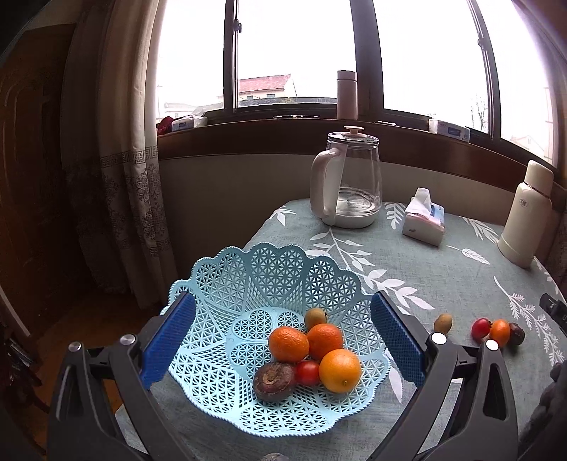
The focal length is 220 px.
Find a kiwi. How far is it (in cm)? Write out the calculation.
Position in the image: (315, 317)
Endpoints: (304, 322), (325, 312)
Span in the image = √((325 - 304)² + (322 - 312)²) = 23 px
Actual span ≈ 2.5 cm
Distance = focal length × actual span / span in the image = 220 × 2.5 / 23 = 23.9 cm
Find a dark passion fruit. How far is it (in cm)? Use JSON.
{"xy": [275, 381], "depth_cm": 15.1}
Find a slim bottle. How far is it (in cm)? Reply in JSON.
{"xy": [346, 94], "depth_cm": 53.1}
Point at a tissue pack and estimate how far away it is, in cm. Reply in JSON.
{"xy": [424, 223], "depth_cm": 37.6}
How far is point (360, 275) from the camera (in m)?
0.313
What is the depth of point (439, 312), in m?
0.232
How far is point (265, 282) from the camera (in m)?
0.267
